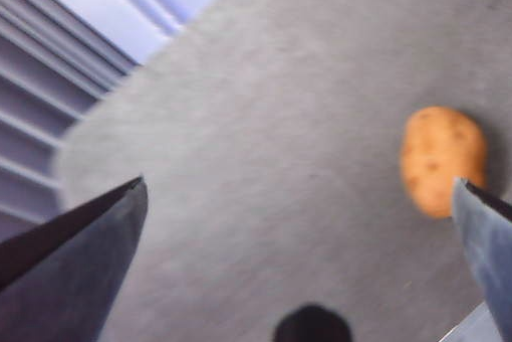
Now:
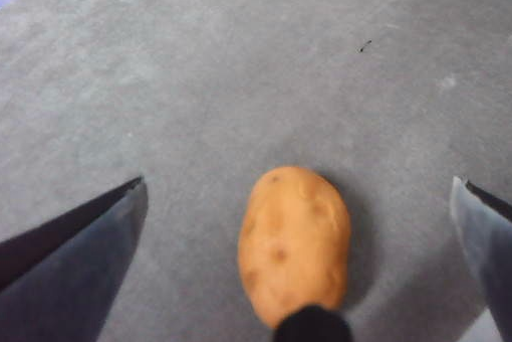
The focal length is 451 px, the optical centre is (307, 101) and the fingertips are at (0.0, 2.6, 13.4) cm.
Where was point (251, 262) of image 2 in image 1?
[412, 172]
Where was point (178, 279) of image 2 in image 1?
[358, 190]
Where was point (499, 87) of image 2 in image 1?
out of view
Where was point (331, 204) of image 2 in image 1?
[469, 131]
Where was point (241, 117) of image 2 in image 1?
[391, 73]
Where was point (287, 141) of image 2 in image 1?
[430, 88]
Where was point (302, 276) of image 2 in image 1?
[451, 178]
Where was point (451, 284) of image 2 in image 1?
out of view
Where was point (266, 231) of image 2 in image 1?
[422, 151]
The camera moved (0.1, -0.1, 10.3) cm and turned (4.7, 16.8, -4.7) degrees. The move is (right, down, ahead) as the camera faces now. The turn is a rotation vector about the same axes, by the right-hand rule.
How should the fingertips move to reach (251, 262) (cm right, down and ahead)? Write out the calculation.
Same point in image 1: (412, 172)
Lens distortion: small
Corrected for the turn = (412, 172) rotated by (-4.7, -16.8, 4.7) degrees = (271, 212)
Disparity in y = 212 - 262 = -50 px
Pixels from centre = 212 - 101 = 111 px
Depth = (focal length * move down - pixels from centre * move ahead) / disparity = (451 * (-0.1) - 111 * 10.3) / (-50) = (-45.1 - 1143.3) / (-50) = -1188.4 / (-50) = 23.8 cm
Right of the camera = (x - centre x) * depth / focal length = (251 - 307) * 23.8 / 451 = -3.0 cm
Down from the camera = (y - centre y) * depth / focal length = (262 - 101) * 23.8 / 451 = 8.5 cm
From the fingertips = (right, down, depth) - fingertips = (-3.0, 8.5, 23.8) - (0.0, 2.6, 13.4) = (-3.0, 5.9, 10.4) cm
Is that point where the fingertips would close? no
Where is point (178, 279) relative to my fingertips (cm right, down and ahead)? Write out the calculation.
Same point in image 1: (358, 190)
Lens distortion: small
Corrected for the turn = (358, 190) rotated by (-4.7, -16.8, 4.7) degrees = (215, 229)
Disparity in y = 229 - 279 = -50 px
Pixels from centre = 229 - 101 = 128 px
Depth = (focal length * move down - pixels from centre * move ahead) / disparity = (451 * (-0.1) - 128 * 10.3) / (-50) = (-45.1 - 1318.4) / (-50) = -1363.5 / (-50) = 27.3 cm
Right of the camera = (x - centre x) * depth / focal length = (178 - 307) * 27.3 / 451 = -7.8 cm
Down from the camera = (y - centre y) * depth / focal length = (279 - 101) * 27.3 / 451 = 10.8 cm
From the fingertips = (right, down, depth) - fingertips = (-7.8, 10.8, 27.3) - (0.0, 2.6, 13.4) = (-7.8, 8.2, 13.9) cm
Is that point where the fingertips would close? no
